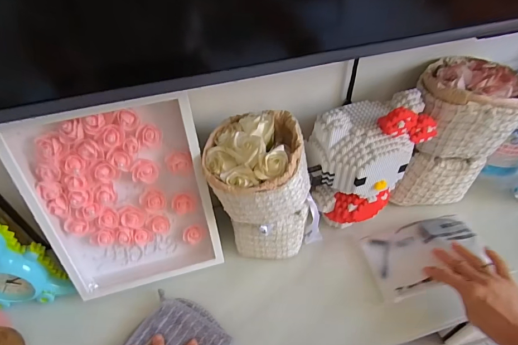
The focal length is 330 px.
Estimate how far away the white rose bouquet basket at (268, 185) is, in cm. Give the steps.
Edge pixels: (244, 113), (275, 260)
Physical span ≈ 22.6 cm
Apparent span = √((275 - 244)² + (260 - 113)²) = 150 px
Distance from the camera = focal length × physical span / apparent span = 330 × 22.6 / 150 = 49.7 cm
